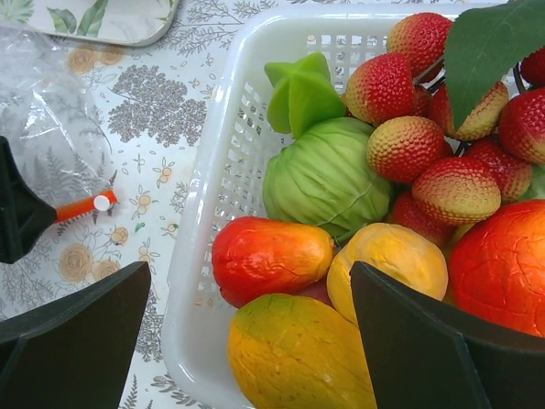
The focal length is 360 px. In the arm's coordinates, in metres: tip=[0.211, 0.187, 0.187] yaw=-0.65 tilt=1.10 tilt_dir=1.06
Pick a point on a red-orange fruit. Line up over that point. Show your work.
Red-orange fruit: at (378, 95)
Where the gripper would land: (276, 279)
Offset right in the image: about 0.061 m
Offset up in the image: about 0.098 m
Image right, in the arm's axes = (cos(yaw), sin(yaw)) = (cos(-0.65), sin(-0.65)) = (0.796, -0.605)
Image up, in the arm's axes = (-sin(yaw), cos(yaw)) = (0.605, 0.796)
Move = offset right * image right + offset up * image up = 0.061 * (0.796, -0.605) + 0.098 * (0.605, 0.796) = (0.108, 0.041) m
Target = tip + move = (0.211, 0.187) + (0.108, 0.041) = (0.319, 0.228) m
Length of the move = sqrt(0.108^2 + 0.041^2) = 0.116 m
Lined up to begin with (within 0.02 m)? 0.116 >= 0.02, so no
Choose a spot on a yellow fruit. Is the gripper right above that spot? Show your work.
Yellow fruit: at (393, 248)
Where the gripper would land: (276, 279)
Offset right in the image: about 0.062 m
Offset up in the image: about 0.013 m
Image right, in the arm's axes = (cos(yaw), sin(yaw)) = (cos(-0.65), sin(-0.65)) = (0.796, -0.605)
Image up, in the arm's axes = (-sin(yaw), cos(yaw)) = (0.605, 0.796)
Move = offset right * image right + offset up * image up = 0.062 * (0.796, -0.605) + 0.013 * (0.605, 0.796) = (0.057, -0.027) m
Target = tip + move = (0.211, 0.187) + (0.057, -0.027) = (0.268, 0.160) m
Length of the move = sqrt(0.057^2 + (-0.027)^2) = 0.063 m
Lined up (within 0.02 m)? 0.063 >= 0.02, so no
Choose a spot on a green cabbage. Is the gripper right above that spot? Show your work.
Green cabbage: at (321, 183)
Where the gripper would land: (276, 279)
Offset right in the image: about 0.026 m
Offset up in the image: about 0.058 m
Image right, in the arm's axes = (cos(yaw), sin(yaw)) = (cos(-0.65), sin(-0.65)) = (0.796, -0.605)
Image up, in the arm's axes = (-sin(yaw), cos(yaw)) = (0.605, 0.796)
Move = offset right * image right + offset up * image up = 0.026 * (0.796, -0.605) + 0.058 * (0.605, 0.796) = (0.056, 0.030) m
Target = tip + move = (0.211, 0.187) + (0.056, 0.030) = (0.267, 0.217) m
Length of the move = sqrt(0.056^2 + 0.030^2) = 0.064 m
Lined up (within 0.02 m)? 0.064 >= 0.02, so no
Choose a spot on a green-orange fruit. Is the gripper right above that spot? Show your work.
Green-orange fruit: at (456, 192)
Where the gripper would land: (276, 279)
Offset right in the image: about 0.092 m
Offset up in the image: about 0.039 m
Image right, in the arm's axes = (cos(yaw), sin(yaw)) = (cos(-0.65), sin(-0.65)) = (0.796, -0.605)
Image up, in the arm's axes = (-sin(yaw), cos(yaw)) = (0.605, 0.796)
Move = offset right * image right + offset up * image up = 0.092 * (0.796, -0.605) + 0.039 * (0.605, 0.796) = (0.097, -0.025) m
Target = tip + move = (0.211, 0.187) + (0.097, -0.025) = (0.308, 0.162) m
Length of the move = sqrt(0.097^2 + (-0.025)^2) = 0.100 m
Lined up (within 0.02 m)? 0.100 >= 0.02, so no
